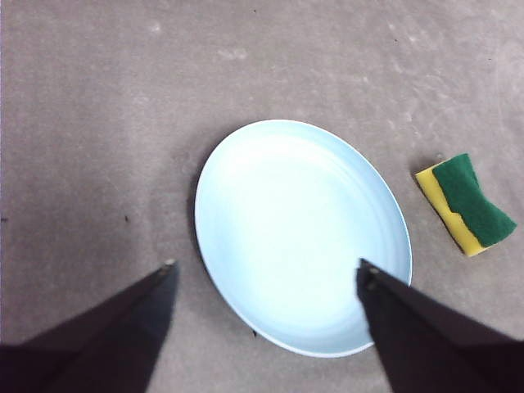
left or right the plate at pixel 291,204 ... right
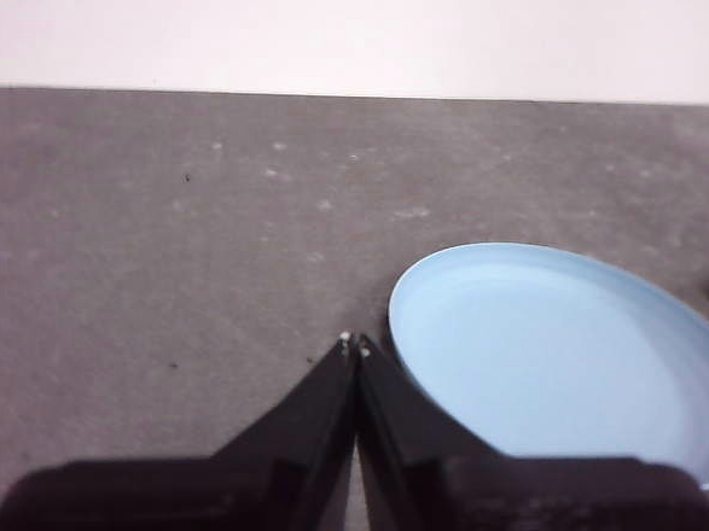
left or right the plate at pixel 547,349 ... right
